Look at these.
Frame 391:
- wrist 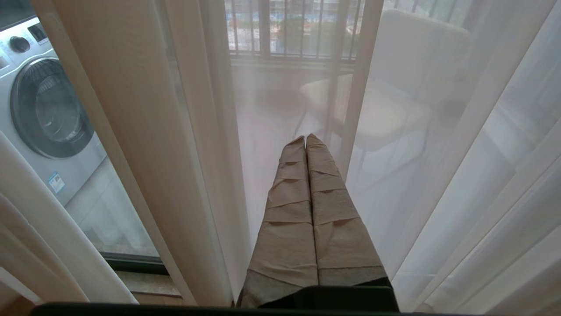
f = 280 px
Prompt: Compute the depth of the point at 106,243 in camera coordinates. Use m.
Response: 1.197 meters

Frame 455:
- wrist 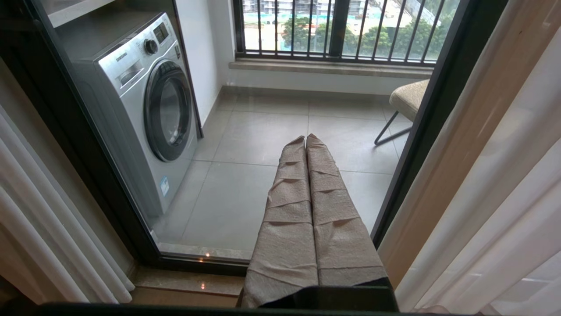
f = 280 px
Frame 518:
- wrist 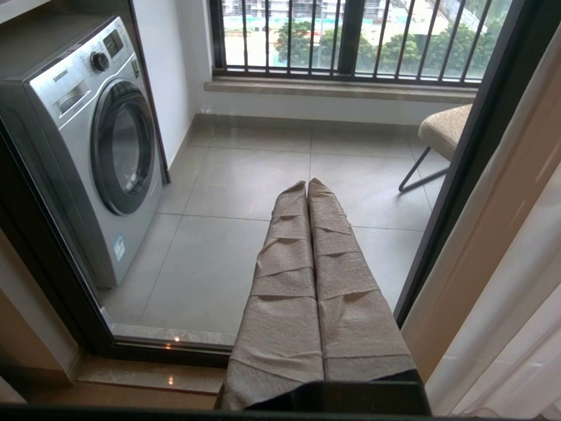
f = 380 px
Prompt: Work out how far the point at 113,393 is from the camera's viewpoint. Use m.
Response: 1.030 meters

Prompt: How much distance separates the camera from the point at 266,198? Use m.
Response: 1.595 meters

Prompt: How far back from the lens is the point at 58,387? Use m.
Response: 1.047 meters

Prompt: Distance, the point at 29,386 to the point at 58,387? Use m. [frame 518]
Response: 0.081 meters

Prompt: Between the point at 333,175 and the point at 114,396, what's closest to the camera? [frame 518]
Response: the point at 114,396

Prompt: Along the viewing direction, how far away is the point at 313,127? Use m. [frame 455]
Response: 1.715 meters

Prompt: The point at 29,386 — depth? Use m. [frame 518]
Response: 1.046 meters

